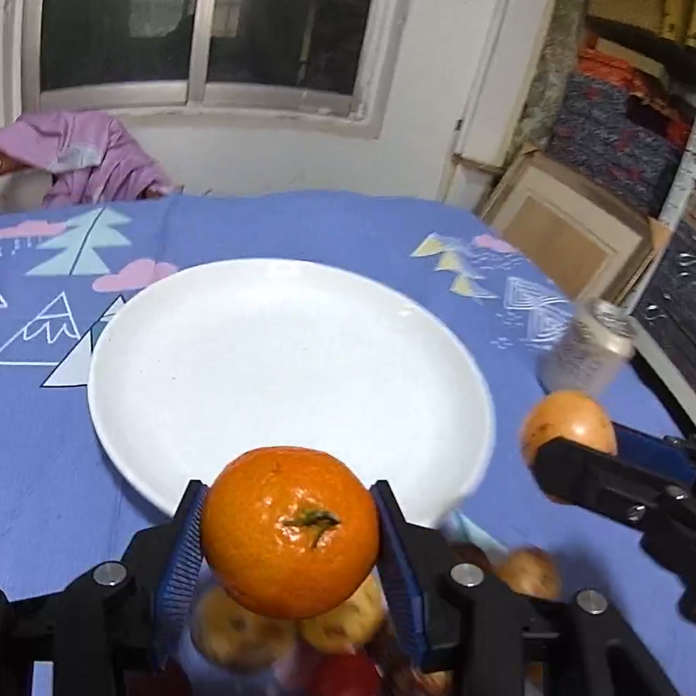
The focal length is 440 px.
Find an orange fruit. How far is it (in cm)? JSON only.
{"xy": [287, 524], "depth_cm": 9.2}
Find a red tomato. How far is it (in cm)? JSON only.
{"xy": [346, 680], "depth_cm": 15.2}
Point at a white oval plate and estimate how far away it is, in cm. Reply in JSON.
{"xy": [229, 358], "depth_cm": 30.8}
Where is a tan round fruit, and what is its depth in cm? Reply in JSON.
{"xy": [354, 622], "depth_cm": 16.0}
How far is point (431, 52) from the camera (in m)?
1.03
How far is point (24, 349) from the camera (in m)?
0.29
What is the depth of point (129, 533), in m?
0.21
